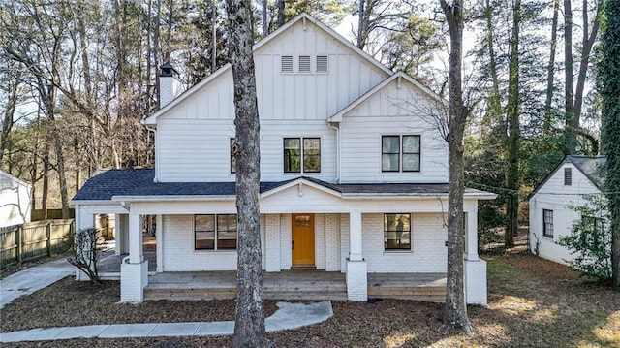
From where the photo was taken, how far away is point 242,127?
6.88 meters

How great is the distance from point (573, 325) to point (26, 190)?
27500 millimetres

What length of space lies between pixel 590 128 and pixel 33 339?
31.9 m

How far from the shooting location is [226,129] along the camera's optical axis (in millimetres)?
12664

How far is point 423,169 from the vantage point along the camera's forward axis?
485 inches

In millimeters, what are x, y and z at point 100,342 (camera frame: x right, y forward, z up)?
(-4233, 7500, -3402)

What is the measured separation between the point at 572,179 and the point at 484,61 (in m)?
7.53

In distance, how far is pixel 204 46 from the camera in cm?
2320

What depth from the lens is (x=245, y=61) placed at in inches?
269

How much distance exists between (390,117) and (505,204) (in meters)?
9.97

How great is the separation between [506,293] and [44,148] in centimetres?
2800

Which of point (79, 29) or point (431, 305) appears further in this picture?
point (79, 29)

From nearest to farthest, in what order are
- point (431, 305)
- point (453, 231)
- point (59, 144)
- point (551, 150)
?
1. point (453, 231)
2. point (431, 305)
3. point (551, 150)
4. point (59, 144)

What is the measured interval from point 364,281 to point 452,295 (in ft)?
8.56

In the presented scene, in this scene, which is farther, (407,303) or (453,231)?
(407,303)

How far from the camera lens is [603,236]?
11648mm

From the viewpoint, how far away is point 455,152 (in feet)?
27.3

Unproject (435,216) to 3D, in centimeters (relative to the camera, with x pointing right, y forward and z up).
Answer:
(417, 1234, -142)

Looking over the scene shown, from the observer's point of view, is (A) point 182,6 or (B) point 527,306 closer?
(B) point 527,306

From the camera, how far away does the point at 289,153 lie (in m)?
12.9

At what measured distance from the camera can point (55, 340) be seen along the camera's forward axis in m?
7.63

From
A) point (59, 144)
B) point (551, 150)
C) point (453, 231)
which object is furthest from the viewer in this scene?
point (59, 144)

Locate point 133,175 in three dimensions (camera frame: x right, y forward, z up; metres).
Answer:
(-6.77, 14.23, -0.07)
